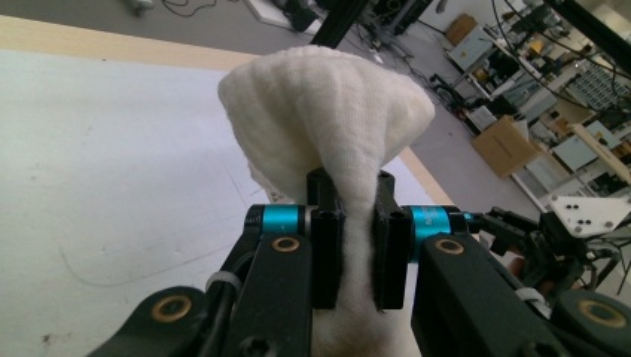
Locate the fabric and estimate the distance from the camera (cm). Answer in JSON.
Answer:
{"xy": [328, 112], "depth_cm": 9.5}

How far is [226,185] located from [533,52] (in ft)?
14.39

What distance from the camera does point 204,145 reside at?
1.083 feet

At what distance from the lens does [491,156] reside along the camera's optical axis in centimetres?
295.8

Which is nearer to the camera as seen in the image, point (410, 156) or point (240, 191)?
point (240, 191)

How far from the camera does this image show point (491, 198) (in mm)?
2528

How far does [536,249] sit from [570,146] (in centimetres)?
437.6

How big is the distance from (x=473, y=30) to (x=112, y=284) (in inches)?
188.39

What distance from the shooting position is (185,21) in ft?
5.29

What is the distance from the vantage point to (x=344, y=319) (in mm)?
84

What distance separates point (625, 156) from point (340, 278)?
478.9cm

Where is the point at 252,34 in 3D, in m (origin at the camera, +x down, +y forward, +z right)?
(-0.851, 1.916, -0.368)

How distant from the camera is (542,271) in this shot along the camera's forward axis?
1.178 feet

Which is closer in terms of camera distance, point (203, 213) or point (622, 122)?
point (203, 213)

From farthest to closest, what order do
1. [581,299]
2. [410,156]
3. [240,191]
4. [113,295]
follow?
[410,156]
[240,191]
[113,295]
[581,299]

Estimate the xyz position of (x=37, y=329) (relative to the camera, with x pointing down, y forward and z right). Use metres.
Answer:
(0.085, 0.179, -0.154)

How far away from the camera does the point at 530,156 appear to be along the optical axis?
2.77 m

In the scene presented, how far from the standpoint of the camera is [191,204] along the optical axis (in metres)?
0.28
